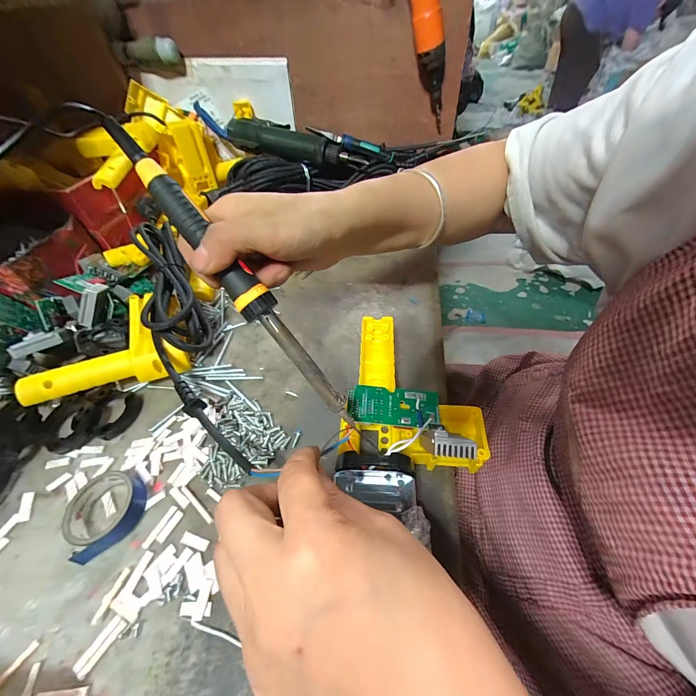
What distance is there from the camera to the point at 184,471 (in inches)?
10.42

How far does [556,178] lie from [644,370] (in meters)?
0.17

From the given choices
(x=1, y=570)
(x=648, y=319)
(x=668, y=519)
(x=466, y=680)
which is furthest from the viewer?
(x=1, y=570)

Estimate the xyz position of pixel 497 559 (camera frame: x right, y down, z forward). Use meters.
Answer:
(0.161, 0.229, 0.328)

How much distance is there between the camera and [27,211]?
440 mm

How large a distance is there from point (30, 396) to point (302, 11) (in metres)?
0.67

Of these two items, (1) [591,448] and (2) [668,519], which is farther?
(1) [591,448]

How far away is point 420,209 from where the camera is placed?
26.4 centimetres

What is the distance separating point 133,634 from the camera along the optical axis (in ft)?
0.65

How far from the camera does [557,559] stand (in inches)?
11.13

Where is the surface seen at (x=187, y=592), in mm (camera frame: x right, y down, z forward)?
(-111, 169, 210)

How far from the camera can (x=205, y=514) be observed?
24.3cm

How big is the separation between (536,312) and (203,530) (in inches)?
64.94

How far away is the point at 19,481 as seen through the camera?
272mm

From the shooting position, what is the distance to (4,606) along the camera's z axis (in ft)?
0.70

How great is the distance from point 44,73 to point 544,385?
908 mm

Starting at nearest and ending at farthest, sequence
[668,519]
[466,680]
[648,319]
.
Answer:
[466,680]
[668,519]
[648,319]

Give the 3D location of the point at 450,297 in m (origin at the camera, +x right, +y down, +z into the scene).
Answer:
(0.538, -0.266, 1.598)

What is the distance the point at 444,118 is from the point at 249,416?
58.6 cm

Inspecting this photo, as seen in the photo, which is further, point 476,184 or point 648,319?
point 476,184

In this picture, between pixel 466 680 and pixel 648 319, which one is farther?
pixel 648 319

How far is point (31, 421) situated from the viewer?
0.985 feet

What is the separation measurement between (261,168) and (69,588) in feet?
1.84
